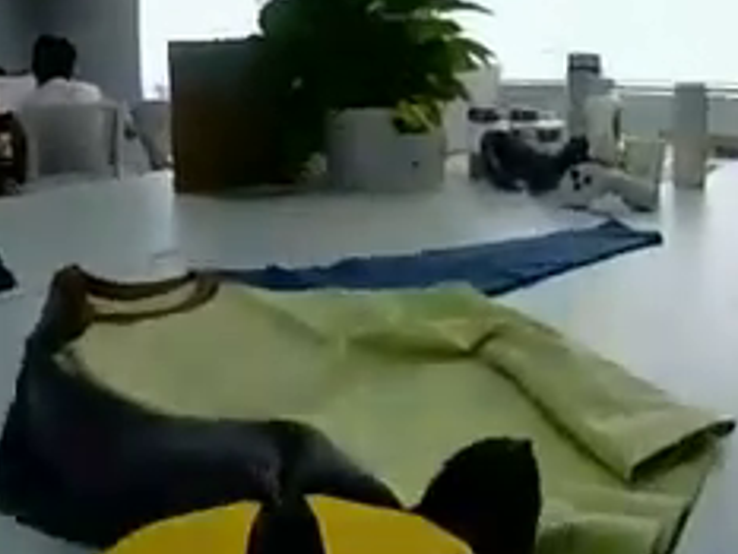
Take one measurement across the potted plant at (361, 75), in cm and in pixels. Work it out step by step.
Physical size ≈ 33.5 cm
Endpoints: (261, 75), (464, 75)
Apparent size = 464 - 261 = 203 px
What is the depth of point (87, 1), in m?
4.936
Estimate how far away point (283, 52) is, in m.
1.065
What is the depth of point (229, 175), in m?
1.109
